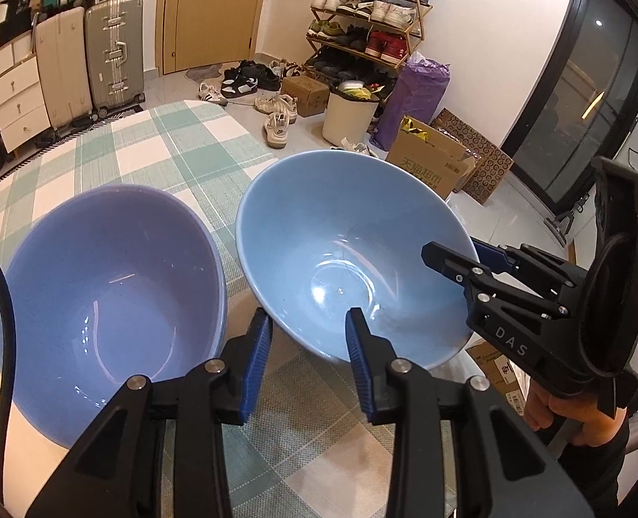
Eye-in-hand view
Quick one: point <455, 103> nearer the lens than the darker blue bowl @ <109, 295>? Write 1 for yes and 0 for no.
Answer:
0
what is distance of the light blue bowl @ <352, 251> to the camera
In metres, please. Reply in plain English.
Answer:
The camera sees the light blue bowl @ <352, 251> at a depth of 0.234 metres.
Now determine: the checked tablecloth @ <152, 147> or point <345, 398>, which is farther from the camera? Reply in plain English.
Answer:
Comparing the checked tablecloth @ <152, 147> with point <345, 398>, the object at greater depth is the checked tablecloth @ <152, 147>.
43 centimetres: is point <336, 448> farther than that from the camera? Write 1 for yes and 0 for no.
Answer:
0
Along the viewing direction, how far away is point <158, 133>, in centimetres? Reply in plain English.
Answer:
Point <158, 133> is at a depth of 33.9 centimetres.
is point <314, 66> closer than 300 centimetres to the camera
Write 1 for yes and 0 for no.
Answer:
1
